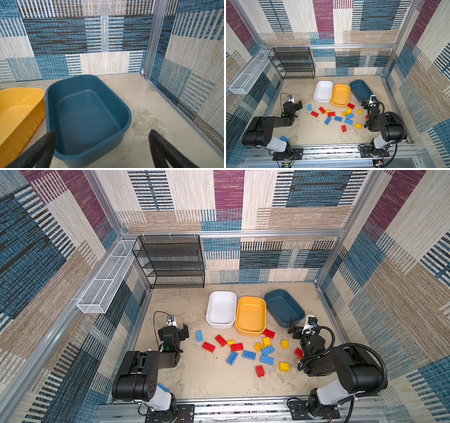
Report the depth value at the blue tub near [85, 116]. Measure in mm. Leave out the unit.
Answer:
270
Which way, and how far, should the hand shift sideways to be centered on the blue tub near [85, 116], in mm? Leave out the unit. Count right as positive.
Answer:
-45
